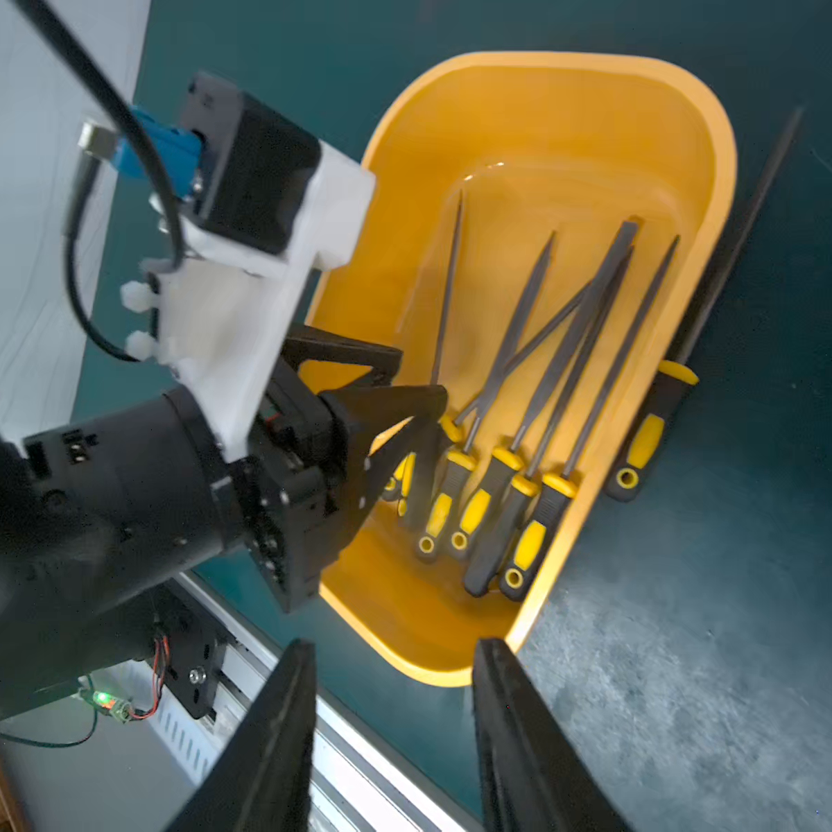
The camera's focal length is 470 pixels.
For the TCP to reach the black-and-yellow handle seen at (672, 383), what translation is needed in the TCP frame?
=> Travel 5.3 in right, 0.2 in up and 5.2 in forward.
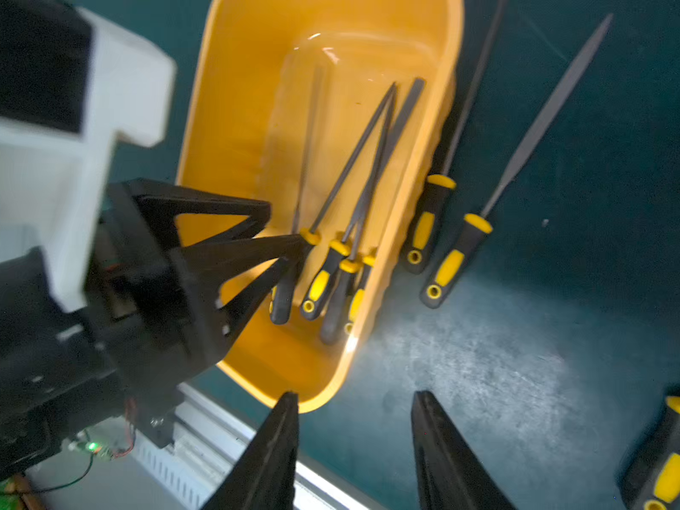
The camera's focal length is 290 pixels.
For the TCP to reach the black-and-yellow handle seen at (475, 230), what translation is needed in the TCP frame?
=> Travel 3.2 in right, 0.8 in up and 4.0 in forward.
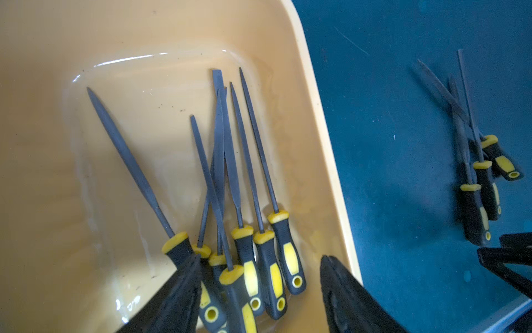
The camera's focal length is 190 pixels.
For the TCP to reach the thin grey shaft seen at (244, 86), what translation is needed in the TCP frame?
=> Travel 0.6 in left, 2.8 in up and 4.0 in forward.
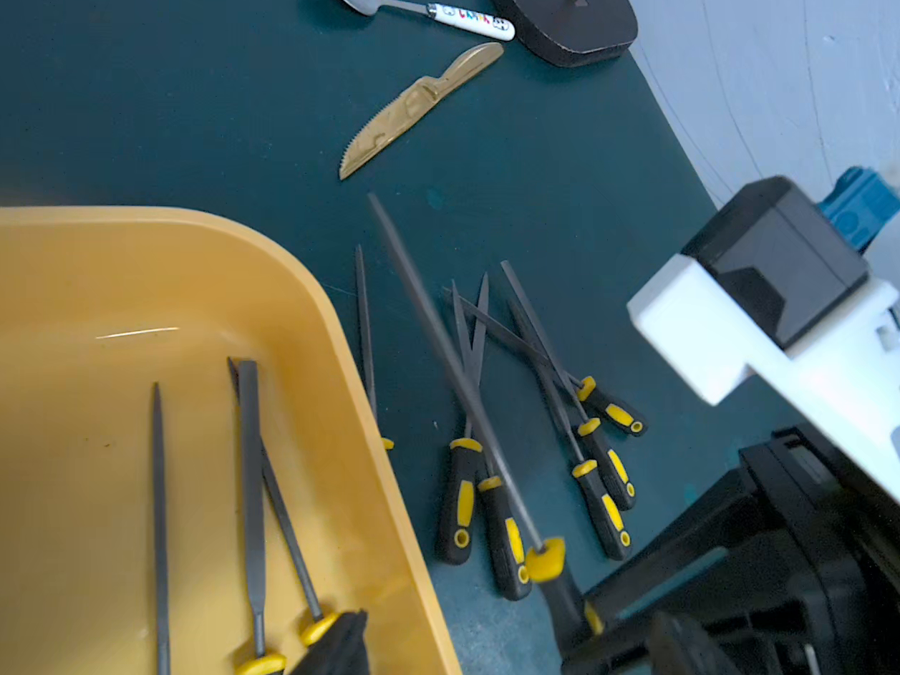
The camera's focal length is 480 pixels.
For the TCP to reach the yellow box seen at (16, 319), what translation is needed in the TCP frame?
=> Travel 7.0 in left, 1.1 in up and 3.8 in forward.
